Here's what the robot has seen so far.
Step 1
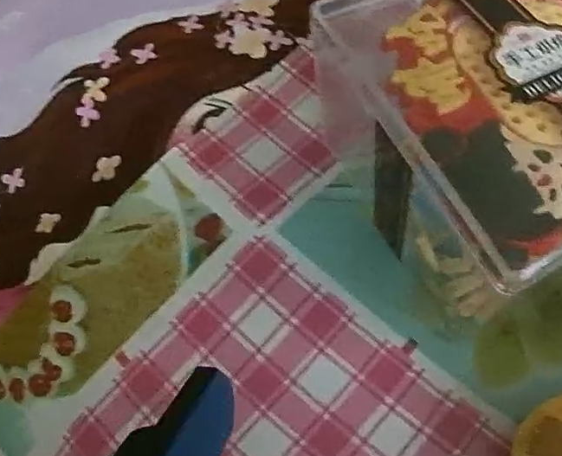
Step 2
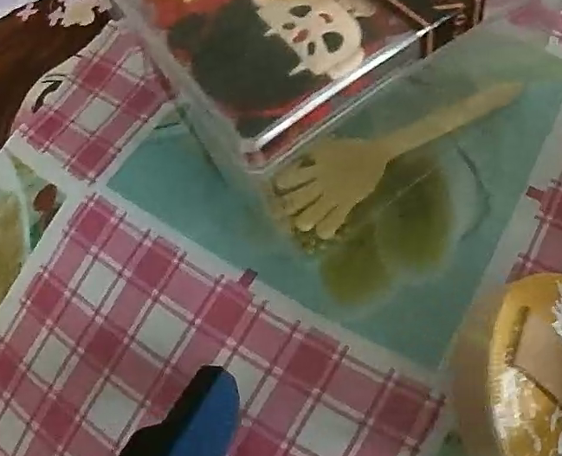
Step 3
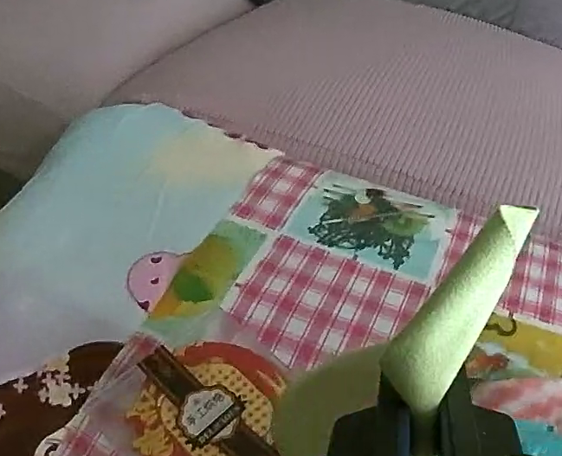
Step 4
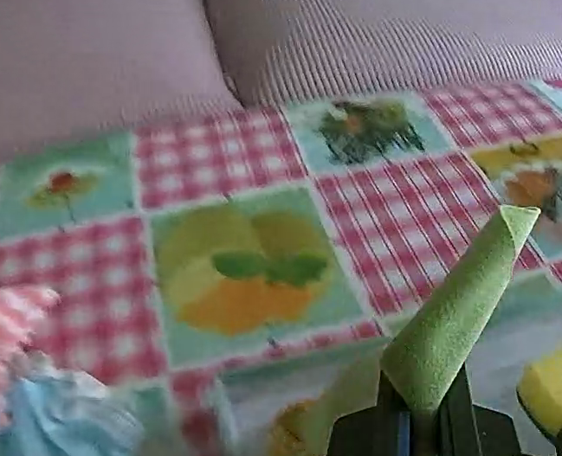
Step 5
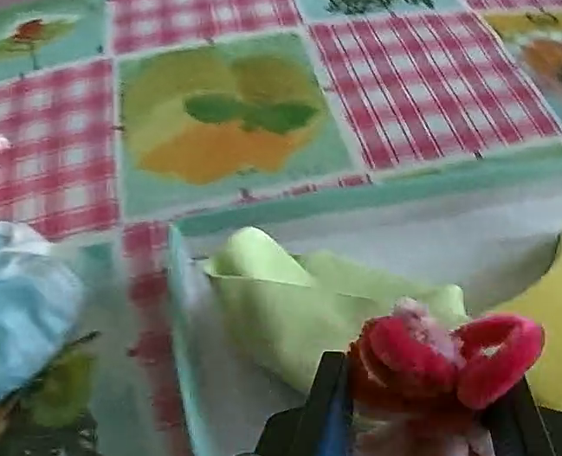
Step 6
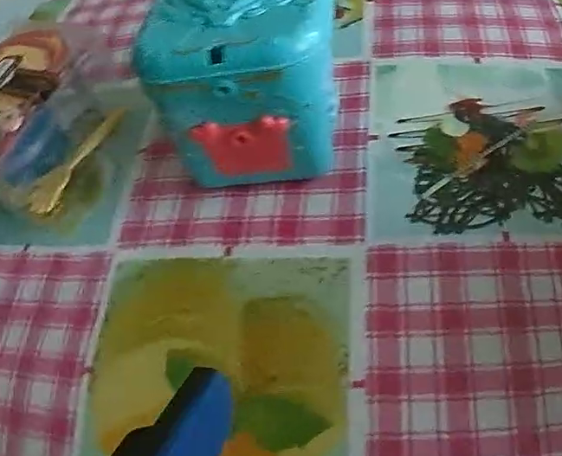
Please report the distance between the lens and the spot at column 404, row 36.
30.3cm.

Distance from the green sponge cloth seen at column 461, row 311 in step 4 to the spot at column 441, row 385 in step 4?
1.5cm.

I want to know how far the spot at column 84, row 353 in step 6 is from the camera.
22.9cm.

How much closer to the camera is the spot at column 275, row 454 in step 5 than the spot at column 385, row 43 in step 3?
60.2cm.

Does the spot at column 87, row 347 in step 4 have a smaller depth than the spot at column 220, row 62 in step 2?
Nope.

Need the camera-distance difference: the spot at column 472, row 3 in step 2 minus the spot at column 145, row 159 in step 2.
-7.4cm.

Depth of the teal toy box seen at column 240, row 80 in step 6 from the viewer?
19.4cm.

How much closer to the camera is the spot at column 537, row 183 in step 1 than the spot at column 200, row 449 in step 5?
5.4cm.

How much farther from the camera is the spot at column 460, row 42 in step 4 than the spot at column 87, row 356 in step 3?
21.5cm.

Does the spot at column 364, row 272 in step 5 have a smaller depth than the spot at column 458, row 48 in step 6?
Yep.

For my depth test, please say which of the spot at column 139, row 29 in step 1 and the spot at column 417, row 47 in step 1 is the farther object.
The spot at column 139, row 29 in step 1.

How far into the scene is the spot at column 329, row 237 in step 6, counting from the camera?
23.7cm.

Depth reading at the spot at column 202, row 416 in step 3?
24.1cm.

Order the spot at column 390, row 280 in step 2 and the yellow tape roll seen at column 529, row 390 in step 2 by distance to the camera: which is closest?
The yellow tape roll seen at column 529, row 390 in step 2.

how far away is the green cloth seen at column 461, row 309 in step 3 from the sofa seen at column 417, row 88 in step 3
54.9cm.

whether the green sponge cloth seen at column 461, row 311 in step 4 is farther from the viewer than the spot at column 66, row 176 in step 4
Nope.

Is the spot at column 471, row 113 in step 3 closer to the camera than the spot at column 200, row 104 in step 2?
Nope.

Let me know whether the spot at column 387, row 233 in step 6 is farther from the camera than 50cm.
Nope.

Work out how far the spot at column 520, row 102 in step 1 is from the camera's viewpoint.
11.8cm.

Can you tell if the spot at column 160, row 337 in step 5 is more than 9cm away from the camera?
Yep.

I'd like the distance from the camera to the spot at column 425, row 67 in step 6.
28.5cm.

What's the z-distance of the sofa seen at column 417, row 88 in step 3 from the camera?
60.2cm.

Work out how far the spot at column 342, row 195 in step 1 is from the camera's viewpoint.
18.3cm.

